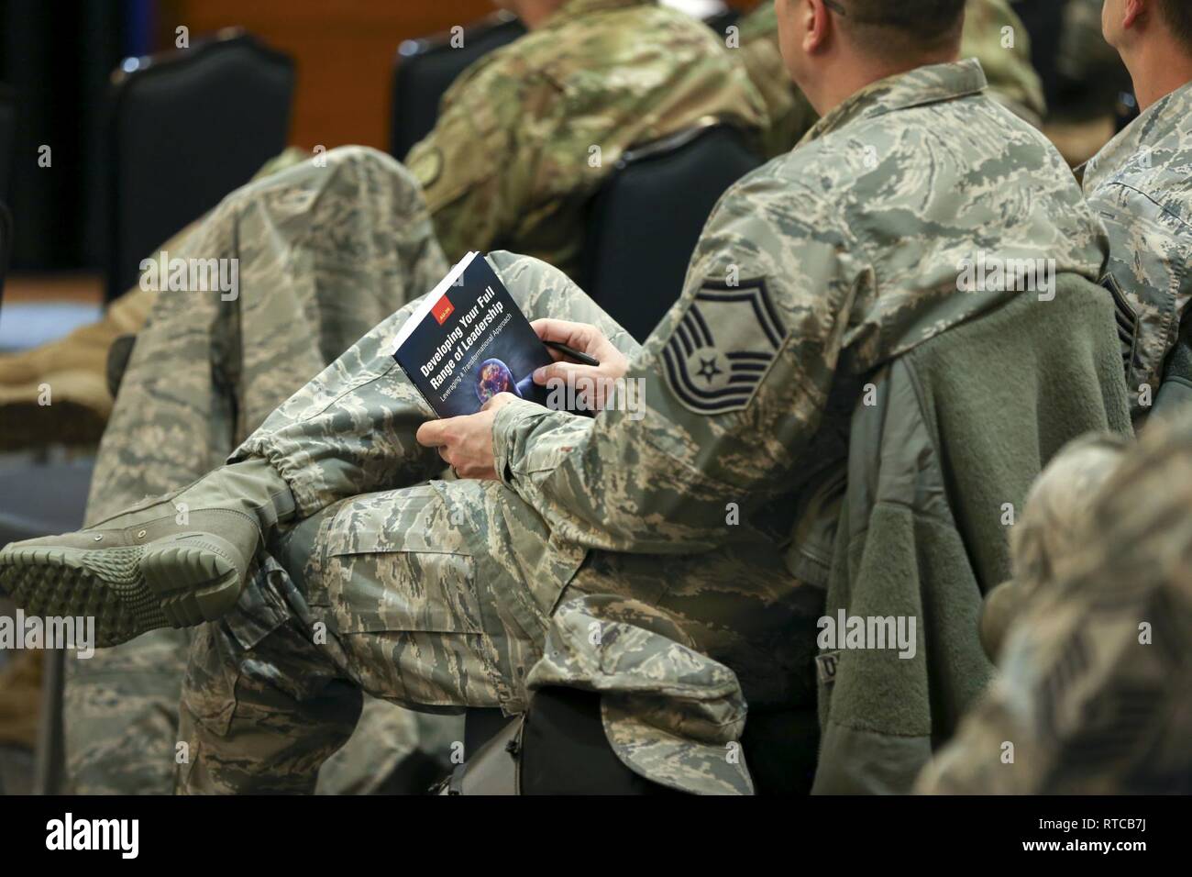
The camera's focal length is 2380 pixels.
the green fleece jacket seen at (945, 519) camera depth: 1.90 meters
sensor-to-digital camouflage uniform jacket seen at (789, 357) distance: 1.89 meters
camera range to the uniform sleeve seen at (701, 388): 1.90 meters
